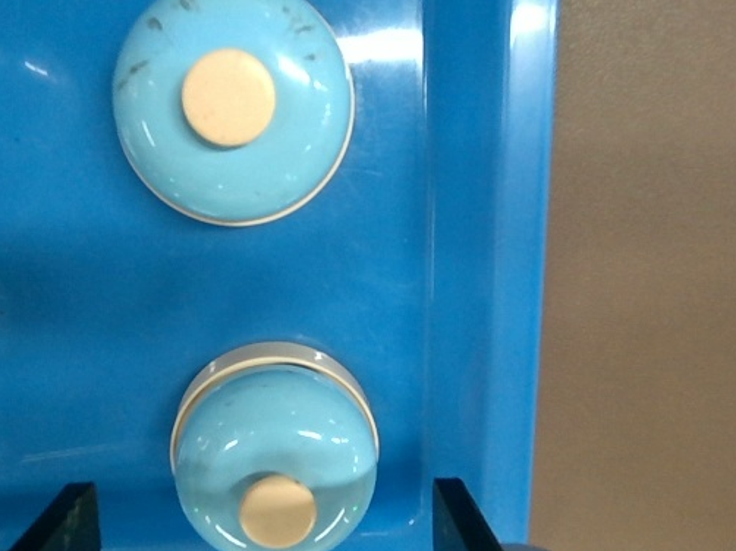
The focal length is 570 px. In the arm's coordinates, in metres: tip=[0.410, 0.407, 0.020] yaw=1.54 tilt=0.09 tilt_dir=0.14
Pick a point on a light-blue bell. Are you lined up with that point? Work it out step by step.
Light-blue bell: pixel (273, 459)
Spot straight below the gripper: (265, 489)
Error right in the picture ≈ 0.003 m
Error up in the picture ≈ 0.017 m
Picture right, in the arm's axes = (cos(yaw), sin(yaw)) = (cos(1.54), sin(1.54)) = (0.031, 1.000)
Picture up, in the arm's axes = (-sin(yaw), cos(yaw)) = (-1.000, 0.031)
Move = error right · picture right + error up · picture up = 0.003 · (0.031, 1.000) + 0.017 · (-1.000, 0.031) = (-0.017, 0.004) m
Target = tip + move = (0.410, 0.407) + (-0.017, 0.004) = (0.393, 0.411) m
Length of the move = √((-0.017)² + 0.004²) = 0.017 m
Lined up (within 0.02 m)? 0.017 < 0.02, so yes
